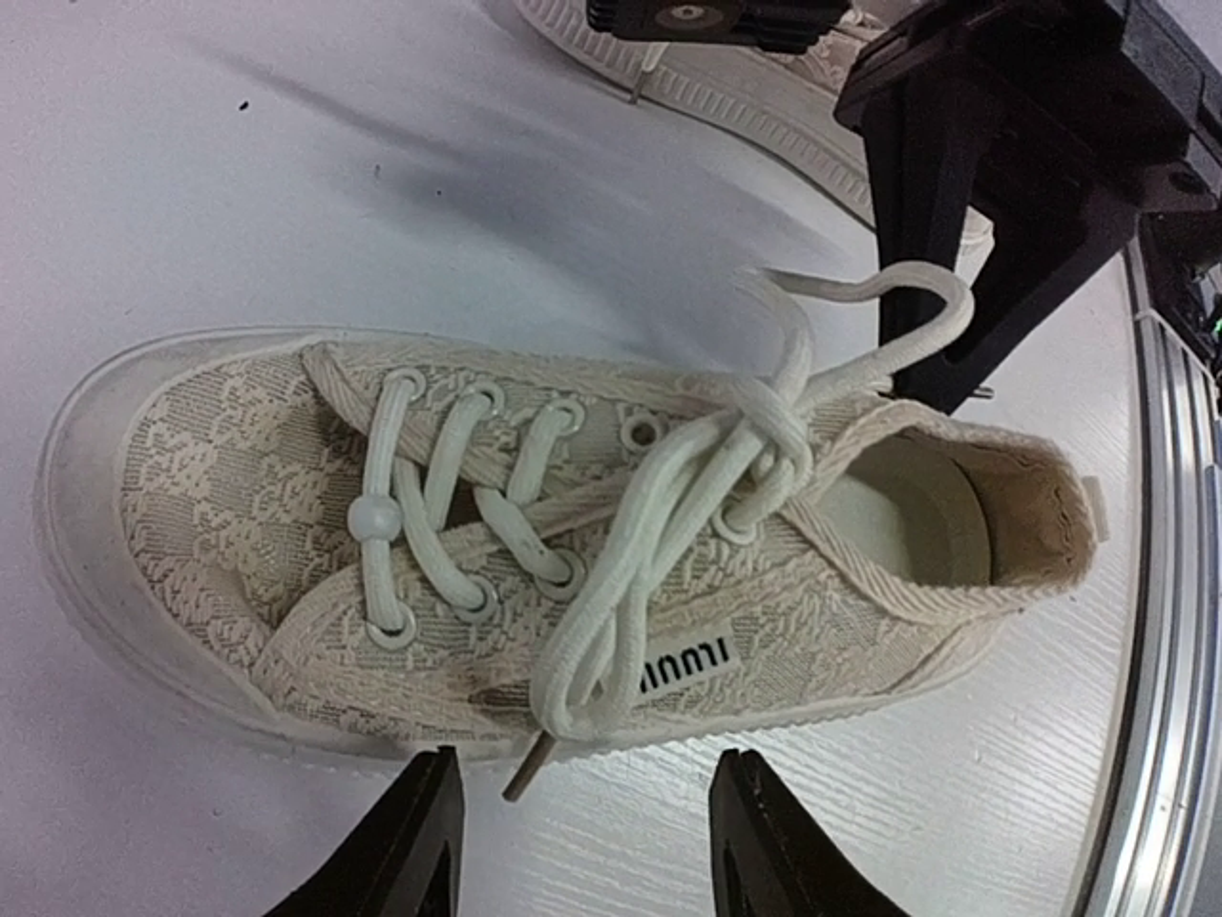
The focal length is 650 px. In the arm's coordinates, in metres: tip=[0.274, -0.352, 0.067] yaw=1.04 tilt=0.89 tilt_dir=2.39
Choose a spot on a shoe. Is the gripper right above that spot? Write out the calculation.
Shoe: at (251, 497)
Spot straight below the gripper: (577, 770)
Offset right in the image ≈ -0.066 m
Offset up in the image ≈ 0.049 m
Image right, in the arm's axes = (cos(yaw), sin(yaw)) = (cos(1.04), sin(1.04)) = (0.506, 0.862)
Image up, in the arm's axes = (-sin(yaw), cos(yaw)) = (-0.862, 0.506)
Move = offset right * image right + offset up * image up = -0.066 * (0.506, 0.862) + 0.049 * (-0.862, 0.506) = (-0.076, -0.032) m
Target = tip + move = (0.274, -0.352) + (-0.076, -0.032) = (0.198, -0.384) m
Length of the move = sqrt((-0.076)^2 + (-0.032)^2) = 0.082 m
Lined up (within 0.02 m)? 0.082 >= 0.02, so no
